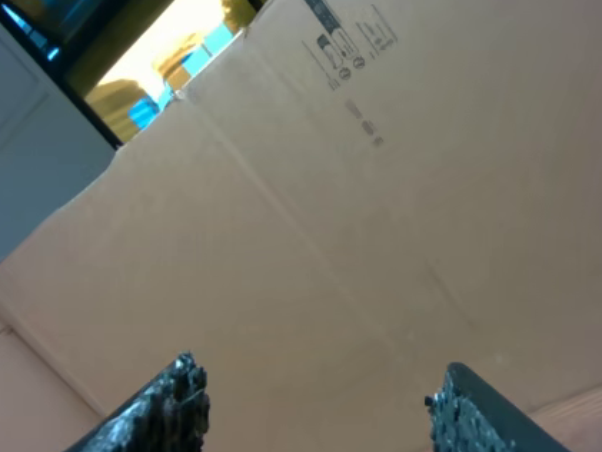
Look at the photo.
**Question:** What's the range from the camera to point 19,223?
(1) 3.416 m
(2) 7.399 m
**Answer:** (1) 3.416 m

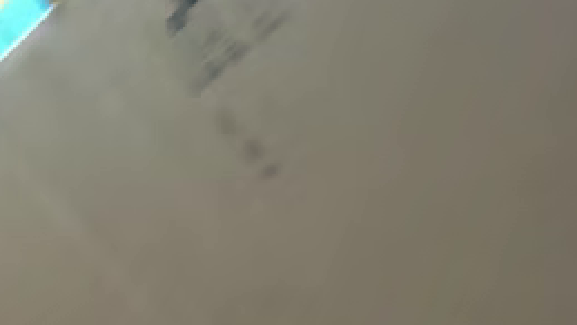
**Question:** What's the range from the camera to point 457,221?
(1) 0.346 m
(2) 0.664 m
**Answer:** (2) 0.664 m

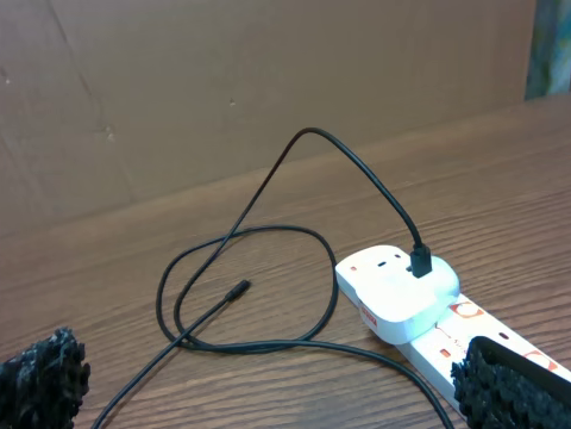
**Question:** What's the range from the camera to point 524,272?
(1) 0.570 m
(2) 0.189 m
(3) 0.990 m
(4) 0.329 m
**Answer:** (4) 0.329 m

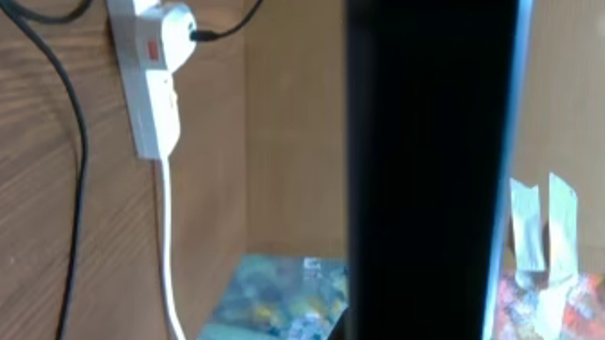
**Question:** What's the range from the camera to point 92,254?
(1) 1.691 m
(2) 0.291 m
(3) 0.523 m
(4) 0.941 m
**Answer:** (3) 0.523 m

